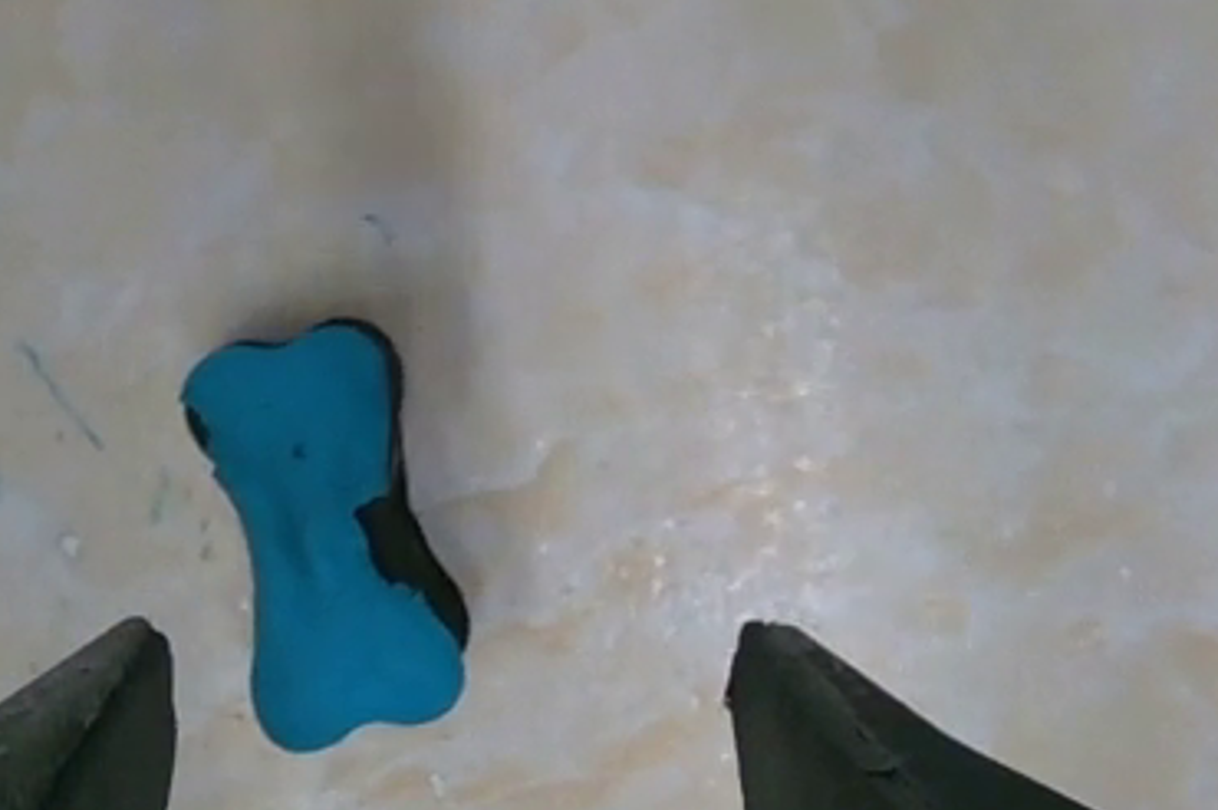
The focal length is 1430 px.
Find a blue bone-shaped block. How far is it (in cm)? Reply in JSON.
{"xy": [324, 528], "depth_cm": 24.4}
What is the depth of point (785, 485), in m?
0.268
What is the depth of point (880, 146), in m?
0.254
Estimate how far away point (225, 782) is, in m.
0.279
